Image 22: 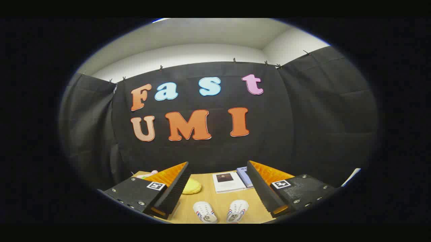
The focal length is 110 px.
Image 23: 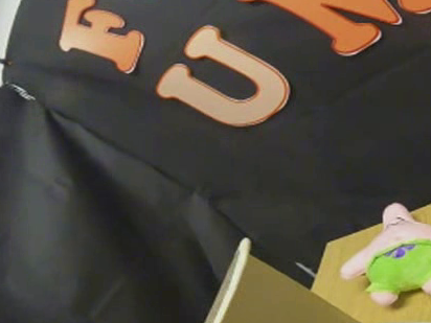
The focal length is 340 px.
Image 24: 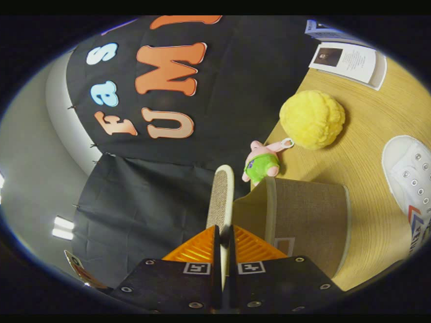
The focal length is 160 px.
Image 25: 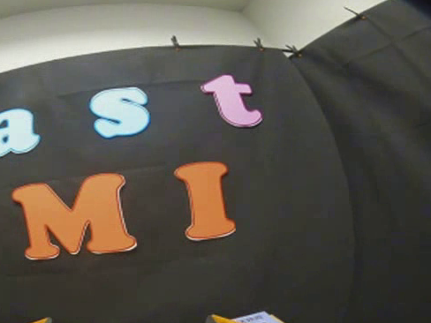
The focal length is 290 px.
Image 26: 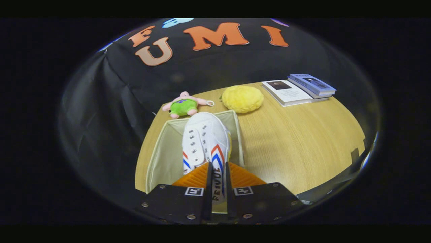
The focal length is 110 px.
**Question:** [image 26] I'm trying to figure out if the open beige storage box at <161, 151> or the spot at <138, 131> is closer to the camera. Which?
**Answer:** The open beige storage box at <161, 151>

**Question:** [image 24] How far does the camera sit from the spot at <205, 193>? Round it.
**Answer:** 114 cm

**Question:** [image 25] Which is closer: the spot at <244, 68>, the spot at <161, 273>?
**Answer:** The spot at <161, 273>

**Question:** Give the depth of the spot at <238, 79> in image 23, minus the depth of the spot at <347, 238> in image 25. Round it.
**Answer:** -23 cm

